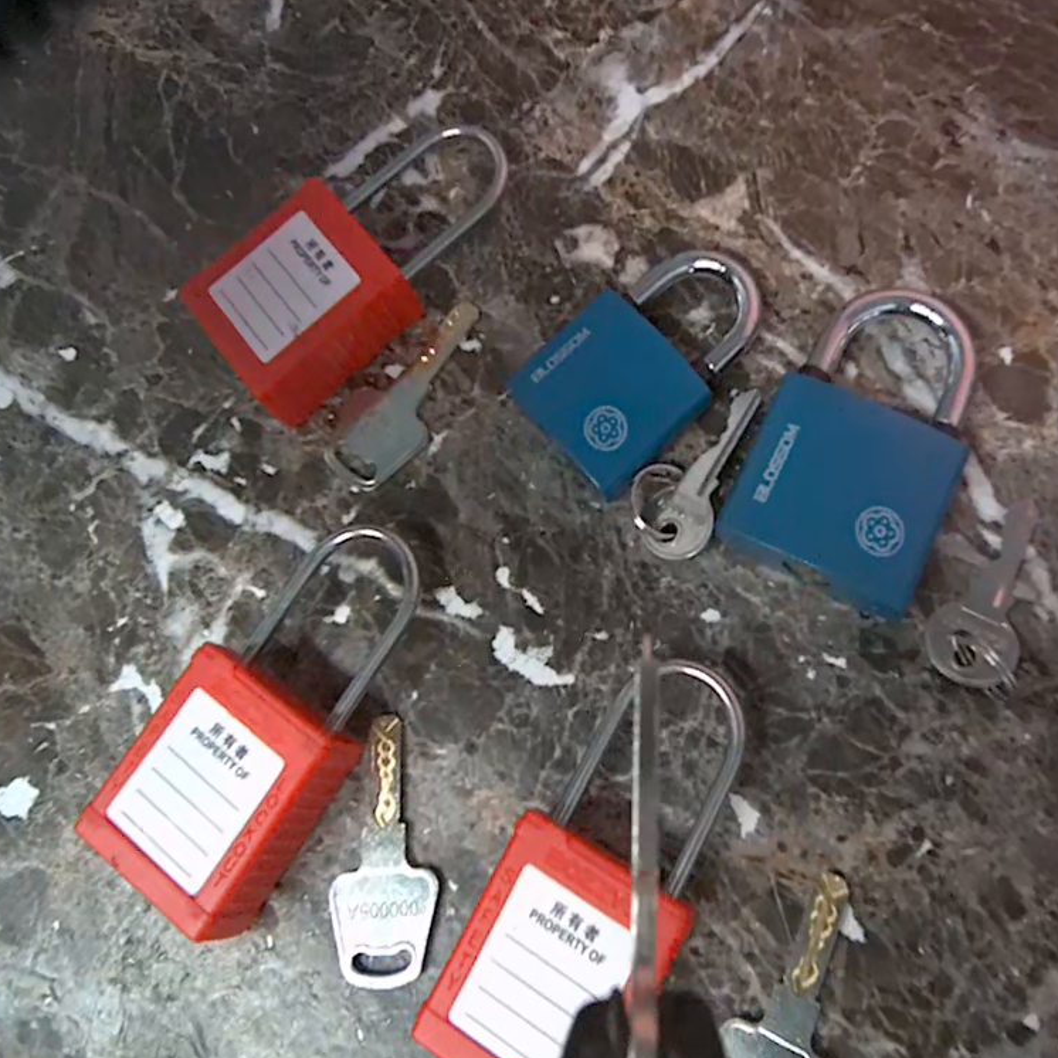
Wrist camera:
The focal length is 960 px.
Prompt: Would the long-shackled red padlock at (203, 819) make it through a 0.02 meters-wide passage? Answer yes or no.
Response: No.

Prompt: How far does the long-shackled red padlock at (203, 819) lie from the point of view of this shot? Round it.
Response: 20 centimeters.

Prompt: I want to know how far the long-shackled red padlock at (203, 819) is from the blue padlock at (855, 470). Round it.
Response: 15 centimeters.

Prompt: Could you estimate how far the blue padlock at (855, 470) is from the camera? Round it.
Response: 21 centimeters.

